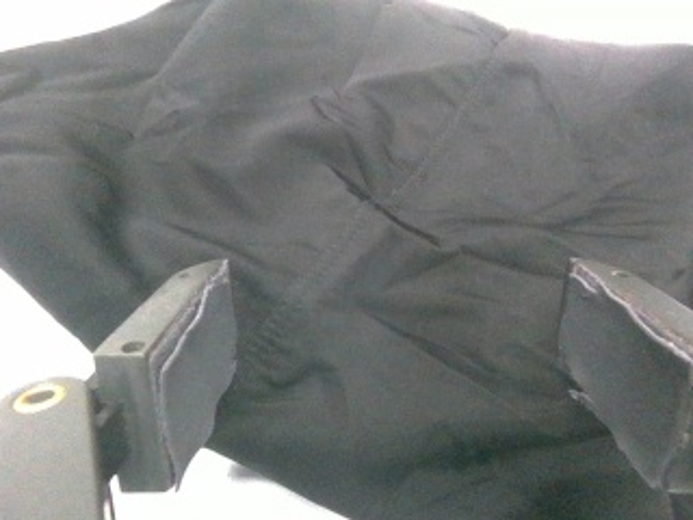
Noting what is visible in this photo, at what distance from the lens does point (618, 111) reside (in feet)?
0.614

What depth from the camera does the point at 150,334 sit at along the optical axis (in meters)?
0.069

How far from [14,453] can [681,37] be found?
1.036ft

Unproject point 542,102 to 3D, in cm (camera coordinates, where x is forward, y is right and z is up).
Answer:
(18.2, 7.7, 6.1)

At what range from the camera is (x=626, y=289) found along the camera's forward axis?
81mm

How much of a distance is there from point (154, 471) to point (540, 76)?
18.9cm

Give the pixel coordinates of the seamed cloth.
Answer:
[380, 196]

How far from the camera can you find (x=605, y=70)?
0.638 feet

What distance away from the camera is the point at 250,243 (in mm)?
142

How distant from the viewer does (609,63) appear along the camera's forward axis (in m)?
0.196

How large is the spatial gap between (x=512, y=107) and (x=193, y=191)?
12.2 cm

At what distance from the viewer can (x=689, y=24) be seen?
25.0 centimetres

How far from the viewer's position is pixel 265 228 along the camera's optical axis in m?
0.146

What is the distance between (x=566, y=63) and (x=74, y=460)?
21.2 cm

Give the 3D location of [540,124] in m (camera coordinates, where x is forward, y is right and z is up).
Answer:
(0.179, 0.074, 0.052)
